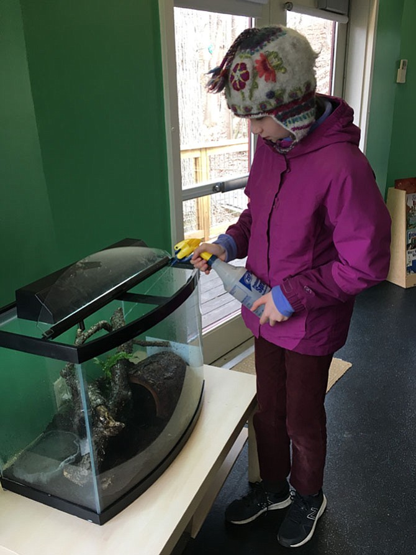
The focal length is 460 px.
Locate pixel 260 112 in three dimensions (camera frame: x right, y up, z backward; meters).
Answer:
(0.11, 0.34, -0.95)

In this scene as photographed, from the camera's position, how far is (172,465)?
1040 mm

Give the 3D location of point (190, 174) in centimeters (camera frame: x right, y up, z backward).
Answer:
(-8, 46, -207)

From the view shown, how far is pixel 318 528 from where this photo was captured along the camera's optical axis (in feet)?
4.69

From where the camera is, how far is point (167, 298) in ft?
3.25

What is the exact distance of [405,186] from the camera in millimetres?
3305

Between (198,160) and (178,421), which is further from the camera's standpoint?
(198,160)

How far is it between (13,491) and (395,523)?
3.77 ft

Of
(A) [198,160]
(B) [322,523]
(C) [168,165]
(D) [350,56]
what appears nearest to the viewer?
(B) [322,523]

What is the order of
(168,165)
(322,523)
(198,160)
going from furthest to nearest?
1. (198,160)
2. (168,165)
3. (322,523)

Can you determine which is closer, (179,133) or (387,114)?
(179,133)

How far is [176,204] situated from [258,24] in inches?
44.4

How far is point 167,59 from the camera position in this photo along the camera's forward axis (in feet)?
5.33

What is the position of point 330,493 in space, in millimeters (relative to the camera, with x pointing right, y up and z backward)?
(414, -733, -1560)

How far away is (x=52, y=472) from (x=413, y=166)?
364 cm

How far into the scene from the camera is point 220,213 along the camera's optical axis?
2404 millimetres

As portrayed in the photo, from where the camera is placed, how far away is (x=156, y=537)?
87 cm

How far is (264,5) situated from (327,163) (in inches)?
63.5

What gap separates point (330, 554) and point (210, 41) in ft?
6.60

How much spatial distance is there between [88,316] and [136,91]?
921 mm

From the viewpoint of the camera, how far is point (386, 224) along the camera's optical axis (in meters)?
1.00

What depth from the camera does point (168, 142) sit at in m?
1.71

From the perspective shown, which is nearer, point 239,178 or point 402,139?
point 239,178
